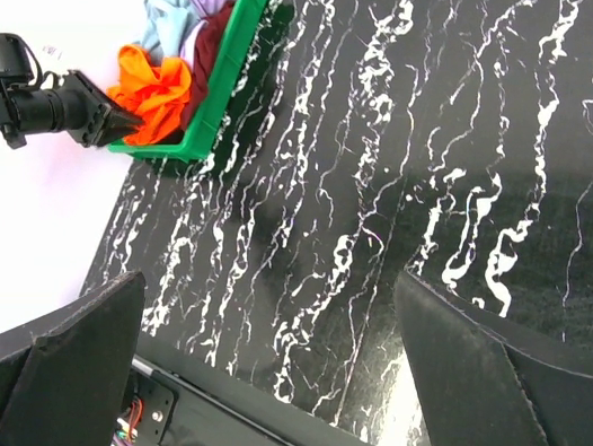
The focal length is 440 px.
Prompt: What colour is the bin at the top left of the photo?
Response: The bin is green.

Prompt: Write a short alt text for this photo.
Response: Two dark gripper fingers reach over a marble-patterned surface near a bin of cloths.

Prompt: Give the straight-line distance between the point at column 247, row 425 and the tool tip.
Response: 42.7 centimeters

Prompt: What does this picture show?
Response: A wrist-camera view shows a robot's dark gripper fingers over a black, white-veined marble-patterned surface, with a container of crumpled fabric and part of another black device at the upper left.

